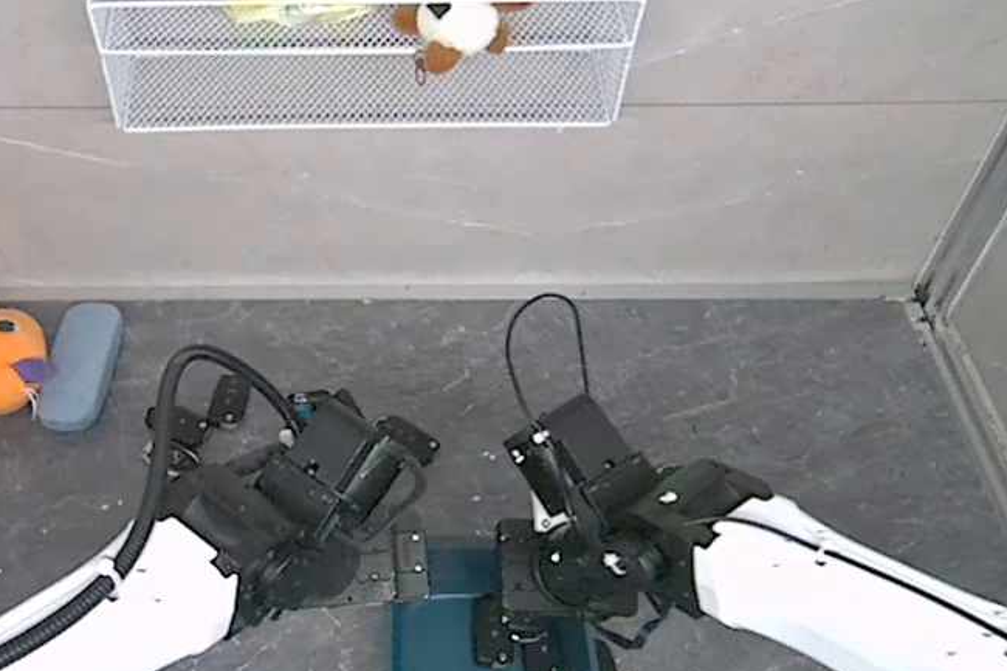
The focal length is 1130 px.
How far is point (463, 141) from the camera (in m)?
1.126
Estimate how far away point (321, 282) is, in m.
1.262
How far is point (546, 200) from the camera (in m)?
1.183
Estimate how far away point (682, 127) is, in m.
1.106
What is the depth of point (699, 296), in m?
1.241
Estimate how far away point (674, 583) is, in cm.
63.1
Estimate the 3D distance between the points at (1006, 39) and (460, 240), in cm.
54.1
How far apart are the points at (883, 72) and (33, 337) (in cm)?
85.5
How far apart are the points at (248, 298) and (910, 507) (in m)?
0.694
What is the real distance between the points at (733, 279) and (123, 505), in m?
0.712
